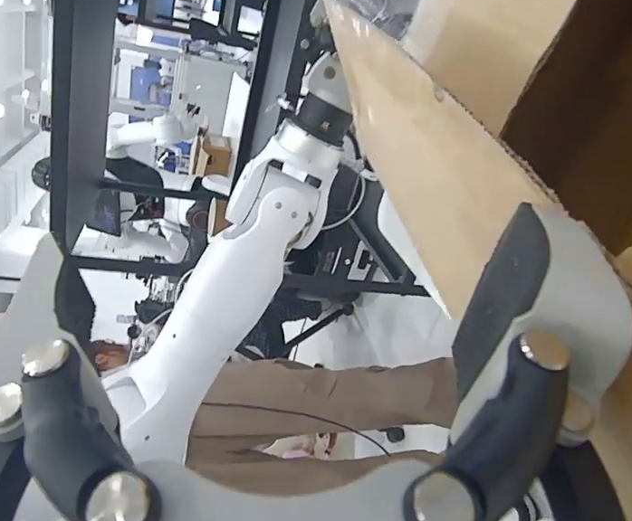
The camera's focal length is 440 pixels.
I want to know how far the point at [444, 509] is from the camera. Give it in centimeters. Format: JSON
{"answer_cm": 6.5}
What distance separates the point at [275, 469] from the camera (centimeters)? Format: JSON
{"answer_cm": 84.2}
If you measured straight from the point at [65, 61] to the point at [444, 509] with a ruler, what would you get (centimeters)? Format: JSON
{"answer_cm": 67.4}
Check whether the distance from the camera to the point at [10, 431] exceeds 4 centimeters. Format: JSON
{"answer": true}
